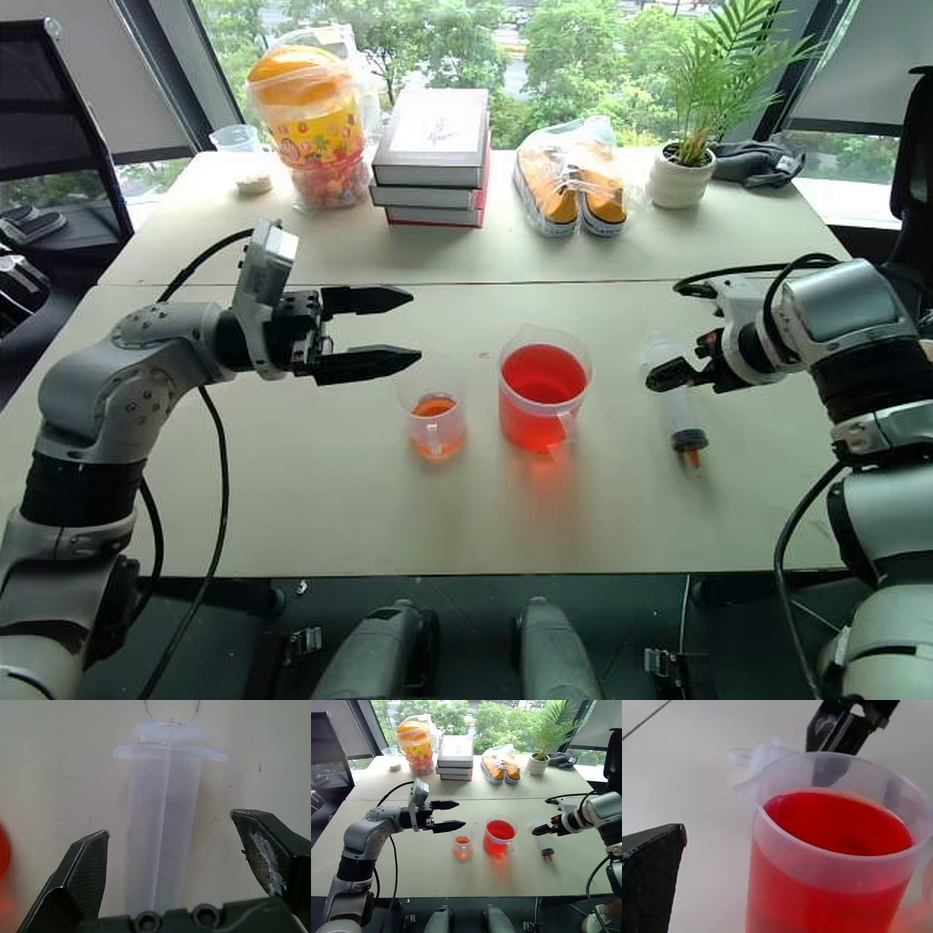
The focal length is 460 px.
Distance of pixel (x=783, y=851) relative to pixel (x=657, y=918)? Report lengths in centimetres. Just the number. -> 11.5
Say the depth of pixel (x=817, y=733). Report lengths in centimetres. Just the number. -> 35.5
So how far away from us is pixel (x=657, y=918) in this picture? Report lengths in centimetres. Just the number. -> 8.4
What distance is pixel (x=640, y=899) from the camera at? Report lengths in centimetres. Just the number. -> 7.7
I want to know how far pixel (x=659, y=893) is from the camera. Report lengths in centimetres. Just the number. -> 8.7
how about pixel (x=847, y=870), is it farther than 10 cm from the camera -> yes
